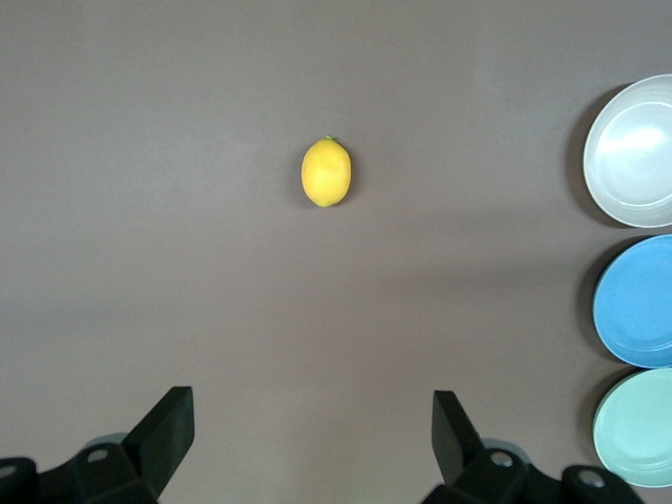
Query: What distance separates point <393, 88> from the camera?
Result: around 0.546 m
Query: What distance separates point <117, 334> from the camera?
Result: around 0.613 m
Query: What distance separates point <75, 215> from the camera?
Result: around 0.580 m
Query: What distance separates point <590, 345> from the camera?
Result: around 0.610 m
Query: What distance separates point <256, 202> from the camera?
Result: around 0.575 m
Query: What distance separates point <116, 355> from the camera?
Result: around 0.619 m
